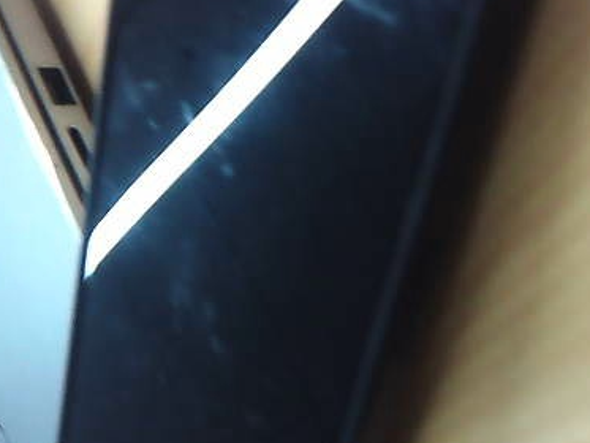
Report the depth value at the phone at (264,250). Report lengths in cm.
approximately 11.5 centimeters
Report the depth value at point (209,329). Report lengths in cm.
approximately 12.8 centimeters
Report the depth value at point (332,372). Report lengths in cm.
approximately 10.7 centimeters
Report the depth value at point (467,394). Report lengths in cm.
approximately 10.8 centimeters
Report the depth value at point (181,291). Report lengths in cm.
approximately 13.3 centimeters
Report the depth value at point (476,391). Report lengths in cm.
approximately 10.7 centimeters
